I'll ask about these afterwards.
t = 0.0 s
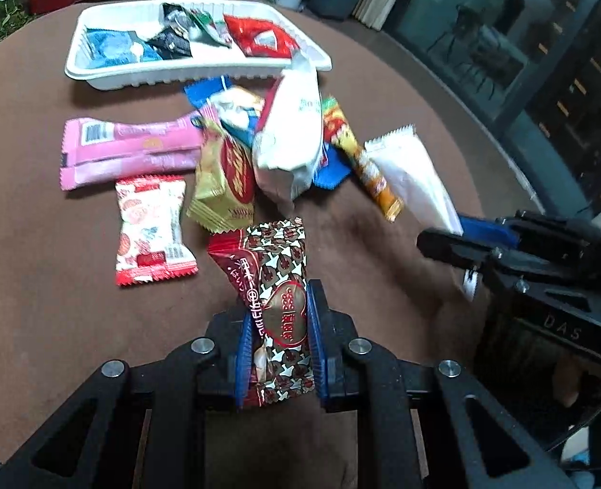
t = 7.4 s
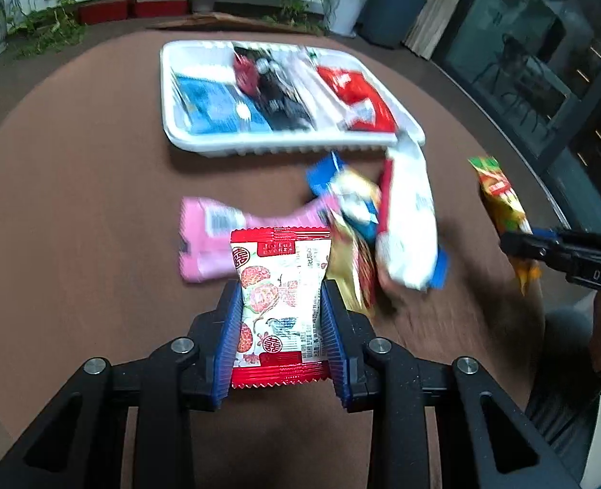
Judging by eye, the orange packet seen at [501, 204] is 0.19 m from the camera.
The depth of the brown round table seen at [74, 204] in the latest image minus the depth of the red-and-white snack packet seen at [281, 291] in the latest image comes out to 0.06 m.
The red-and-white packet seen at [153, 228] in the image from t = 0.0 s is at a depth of 0.15 m.
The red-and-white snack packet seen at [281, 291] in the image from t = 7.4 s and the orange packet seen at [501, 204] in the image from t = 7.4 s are 0.19 m apart.
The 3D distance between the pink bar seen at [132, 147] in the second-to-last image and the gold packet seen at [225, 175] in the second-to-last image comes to 0.07 m.
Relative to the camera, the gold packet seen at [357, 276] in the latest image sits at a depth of 0.18 m.
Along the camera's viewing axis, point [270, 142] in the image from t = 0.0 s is 0.17 m out.
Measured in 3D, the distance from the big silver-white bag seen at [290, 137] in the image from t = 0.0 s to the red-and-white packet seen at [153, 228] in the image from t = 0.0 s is 0.10 m.
